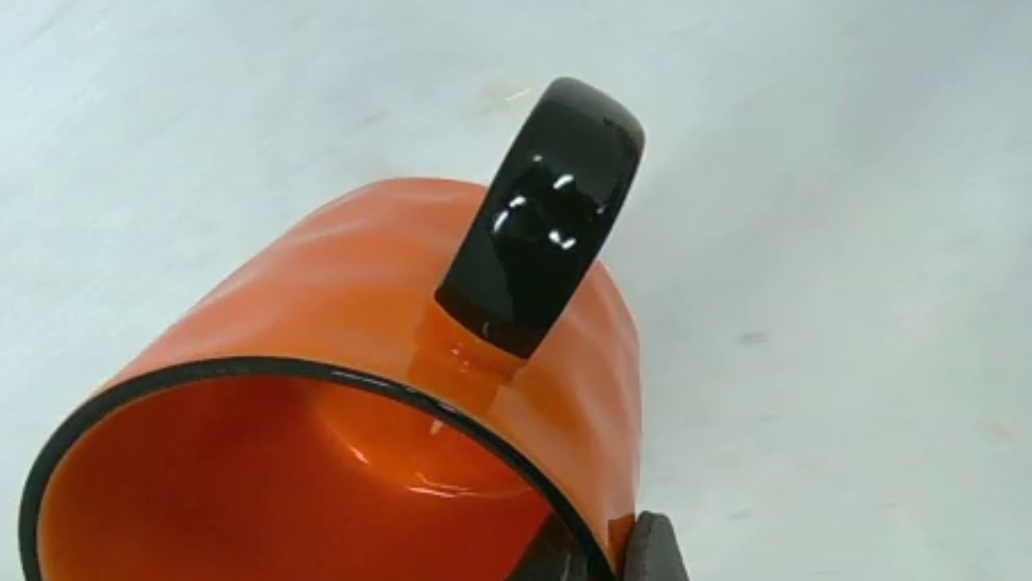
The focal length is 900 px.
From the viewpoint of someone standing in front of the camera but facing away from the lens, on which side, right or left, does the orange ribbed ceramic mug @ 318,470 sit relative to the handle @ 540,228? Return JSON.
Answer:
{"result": "left"}
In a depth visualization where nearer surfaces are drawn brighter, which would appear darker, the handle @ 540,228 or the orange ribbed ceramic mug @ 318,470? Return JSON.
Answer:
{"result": "the orange ribbed ceramic mug"}
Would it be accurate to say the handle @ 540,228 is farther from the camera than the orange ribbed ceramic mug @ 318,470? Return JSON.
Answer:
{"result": "no"}
